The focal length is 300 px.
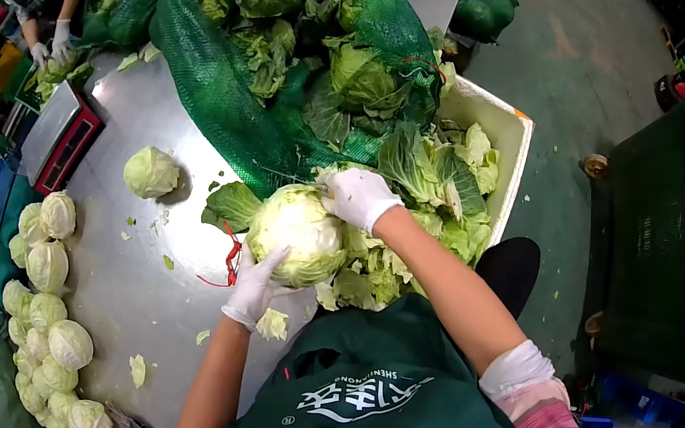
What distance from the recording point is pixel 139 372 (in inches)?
20.15

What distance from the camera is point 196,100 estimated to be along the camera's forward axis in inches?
17.83

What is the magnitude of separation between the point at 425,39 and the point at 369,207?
35.1 cm

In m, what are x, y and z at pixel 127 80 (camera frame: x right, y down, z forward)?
(-0.644, -0.427, 0.683)

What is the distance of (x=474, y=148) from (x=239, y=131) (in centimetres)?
67.5

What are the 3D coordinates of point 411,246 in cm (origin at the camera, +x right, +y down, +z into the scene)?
(8.0, 3.6, 33.9)

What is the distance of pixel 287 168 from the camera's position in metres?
0.548

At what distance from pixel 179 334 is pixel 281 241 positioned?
1.174 ft

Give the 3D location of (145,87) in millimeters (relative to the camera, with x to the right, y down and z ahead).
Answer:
(-551, -377, 670)

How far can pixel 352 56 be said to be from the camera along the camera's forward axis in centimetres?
48.6

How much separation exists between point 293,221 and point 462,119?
0.713 meters

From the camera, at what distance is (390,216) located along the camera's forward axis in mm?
363

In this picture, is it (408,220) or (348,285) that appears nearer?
(408,220)

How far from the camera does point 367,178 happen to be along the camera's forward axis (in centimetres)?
39.7

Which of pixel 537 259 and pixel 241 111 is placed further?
pixel 537 259

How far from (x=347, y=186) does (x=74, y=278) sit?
0.796 metres

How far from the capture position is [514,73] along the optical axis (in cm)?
193.7

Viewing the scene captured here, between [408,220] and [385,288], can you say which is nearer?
[408,220]

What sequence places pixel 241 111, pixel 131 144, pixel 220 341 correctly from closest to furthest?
pixel 220 341 < pixel 241 111 < pixel 131 144

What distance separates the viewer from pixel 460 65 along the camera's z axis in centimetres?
130.0

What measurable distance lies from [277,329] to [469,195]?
0.544 m

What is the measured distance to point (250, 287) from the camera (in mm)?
395

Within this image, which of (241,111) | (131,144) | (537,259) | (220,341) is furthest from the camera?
(131,144)
